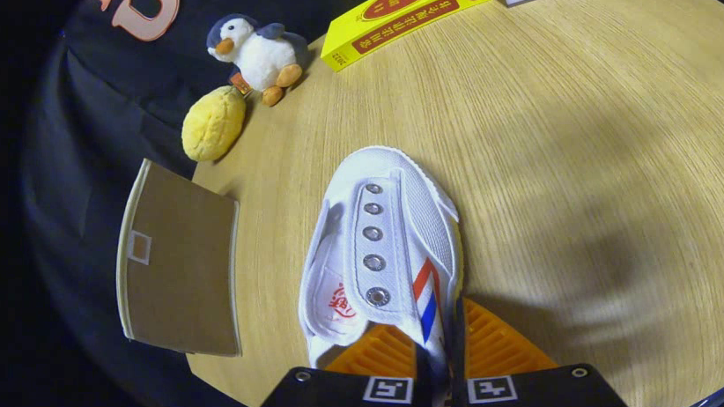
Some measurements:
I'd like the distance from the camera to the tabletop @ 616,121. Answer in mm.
I'd say 136 millimetres.
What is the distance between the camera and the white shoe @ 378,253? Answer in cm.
I'd say 13 centimetres.
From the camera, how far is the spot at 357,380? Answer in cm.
7 centimetres or so.
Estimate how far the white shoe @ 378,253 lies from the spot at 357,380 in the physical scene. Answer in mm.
My estimate is 66 millimetres.
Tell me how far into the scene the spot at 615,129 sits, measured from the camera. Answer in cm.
The depth is 14 centimetres.
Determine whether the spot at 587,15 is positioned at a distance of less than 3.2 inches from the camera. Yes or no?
no
